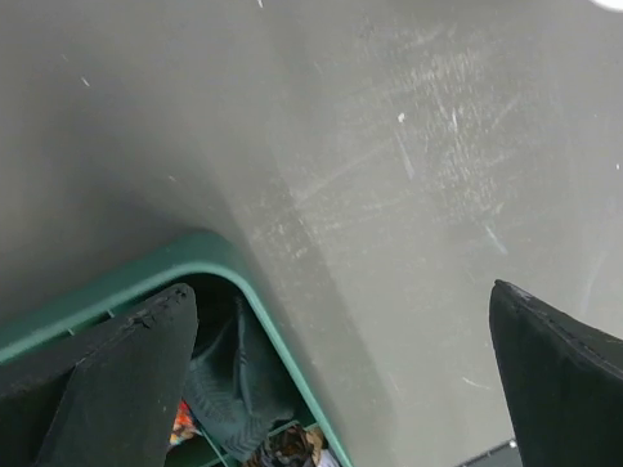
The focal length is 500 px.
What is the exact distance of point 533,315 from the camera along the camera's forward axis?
112 mm

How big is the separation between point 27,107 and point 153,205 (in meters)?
0.083

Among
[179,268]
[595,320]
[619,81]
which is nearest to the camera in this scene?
[179,268]

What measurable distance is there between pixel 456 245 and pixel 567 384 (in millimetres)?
258

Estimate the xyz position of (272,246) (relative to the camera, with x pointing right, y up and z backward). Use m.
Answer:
(-0.025, -0.008, -0.324)

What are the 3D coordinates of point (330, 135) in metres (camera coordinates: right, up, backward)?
(0.012, 0.060, -0.308)

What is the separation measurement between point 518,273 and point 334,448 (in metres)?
0.188

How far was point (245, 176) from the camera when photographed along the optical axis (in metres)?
0.308

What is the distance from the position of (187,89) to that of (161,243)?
0.094 metres

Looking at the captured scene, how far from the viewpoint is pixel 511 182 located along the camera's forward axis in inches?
13.31

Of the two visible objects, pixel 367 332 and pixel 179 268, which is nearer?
pixel 179 268

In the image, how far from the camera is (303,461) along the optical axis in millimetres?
288

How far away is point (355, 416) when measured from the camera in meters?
0.376

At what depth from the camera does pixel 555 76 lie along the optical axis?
320 millimetres

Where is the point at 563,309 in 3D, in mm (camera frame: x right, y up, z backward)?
(195, -59, -379)

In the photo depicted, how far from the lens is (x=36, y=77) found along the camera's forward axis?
0.274m

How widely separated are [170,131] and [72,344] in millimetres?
212

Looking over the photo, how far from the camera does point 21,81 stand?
0.273 m

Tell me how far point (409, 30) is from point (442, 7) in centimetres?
2.4

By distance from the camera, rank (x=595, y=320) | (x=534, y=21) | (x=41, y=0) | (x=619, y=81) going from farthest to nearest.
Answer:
(x=595, y=320)
(x=619, y=81)
(x=534, y=21)
(x=41, y=0)

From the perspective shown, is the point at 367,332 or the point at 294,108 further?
the point at 367,332

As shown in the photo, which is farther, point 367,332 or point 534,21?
point 367,332

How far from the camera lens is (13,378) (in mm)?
82
